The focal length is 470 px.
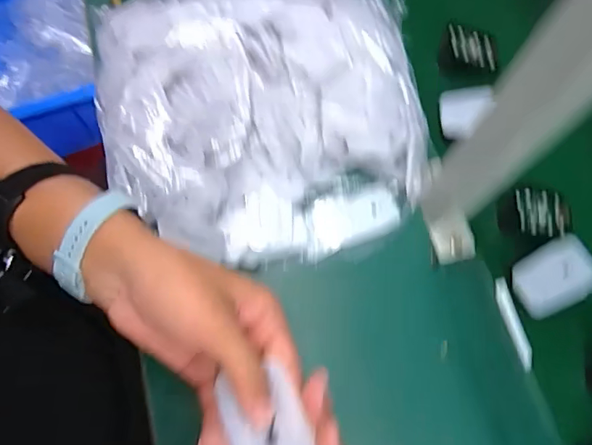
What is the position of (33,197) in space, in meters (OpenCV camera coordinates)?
(-0.176, -0.017, 0.313)

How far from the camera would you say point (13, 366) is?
40.3 cm

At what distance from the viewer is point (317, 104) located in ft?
1.542

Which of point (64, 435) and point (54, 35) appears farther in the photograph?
point (54, 35)

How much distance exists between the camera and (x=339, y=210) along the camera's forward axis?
19.14 inches

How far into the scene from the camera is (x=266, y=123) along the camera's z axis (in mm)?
462

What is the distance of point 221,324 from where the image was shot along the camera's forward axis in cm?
25.5

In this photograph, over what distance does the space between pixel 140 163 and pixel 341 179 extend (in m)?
0.204

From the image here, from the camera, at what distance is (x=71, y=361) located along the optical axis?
16.49 inches

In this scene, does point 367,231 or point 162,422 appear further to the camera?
point 367,231

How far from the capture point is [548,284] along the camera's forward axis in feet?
1.477

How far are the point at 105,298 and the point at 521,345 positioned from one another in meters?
0.384

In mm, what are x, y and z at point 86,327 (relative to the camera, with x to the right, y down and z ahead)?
(-193, 96, 433)

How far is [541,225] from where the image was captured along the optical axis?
0.480m

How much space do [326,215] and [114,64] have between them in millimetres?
275

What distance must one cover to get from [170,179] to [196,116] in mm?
68

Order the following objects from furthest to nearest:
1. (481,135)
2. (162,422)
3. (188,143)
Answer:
(188,143) > (162,422) > (481,135)

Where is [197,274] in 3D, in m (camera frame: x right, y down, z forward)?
(-0.058, 0.030, 0.276)

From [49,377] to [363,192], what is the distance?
1.114 ft

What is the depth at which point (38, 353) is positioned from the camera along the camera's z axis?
413 mm

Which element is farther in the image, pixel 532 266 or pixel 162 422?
pixel 532 266

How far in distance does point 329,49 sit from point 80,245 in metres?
0.310

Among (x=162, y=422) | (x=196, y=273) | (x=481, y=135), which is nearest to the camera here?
(x=196, y=273)
